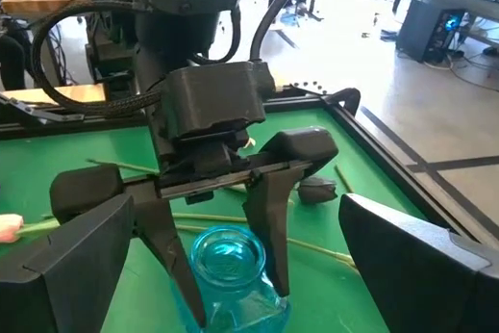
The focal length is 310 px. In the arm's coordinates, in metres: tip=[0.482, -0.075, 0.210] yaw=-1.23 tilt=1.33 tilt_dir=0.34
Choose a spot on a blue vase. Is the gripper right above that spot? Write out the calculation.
Blue vase: at (247, 309)
Spot straight below the gripper: below the picture
Offset right in the picture ≈ 0.011 m
Offset up in the picture ≈ 0.026 m
Picture right, in the arm's axes = (cos(yaw), sin(yaw)) = (cos(-1.23), sin(-1.23)) = (0.334, -0.942)
Picture up, in the arm's axes = (-sin(yaw), cos(yaw)) = (0.942, 0.334)
Move = offset right × picture right + offset up × picture up = 0.011 × (0.334, -0.942) + 0.026 × (0.942, 0.334) = (0.028, -0.002) m
Goal = tip + move = (0.482, -0.075) + (0.028, -0.002) = (0.510, -0.077) m
Distance to move = √(0.028² + (-0.002)²) = 0.028 m
Lined up (within 0.02 m)? 0.028 ≥ 0.02, so no
